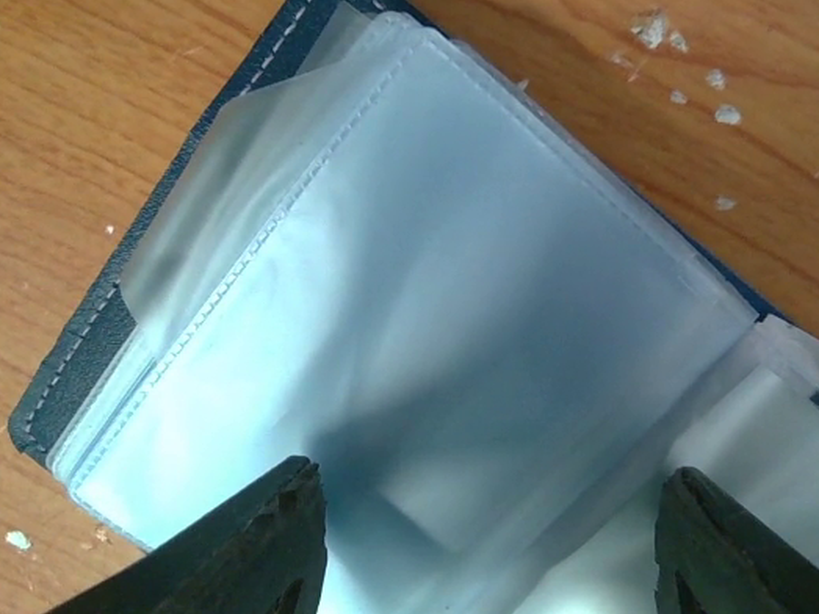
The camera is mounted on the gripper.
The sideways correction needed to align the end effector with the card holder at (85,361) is 7 centimeters left.
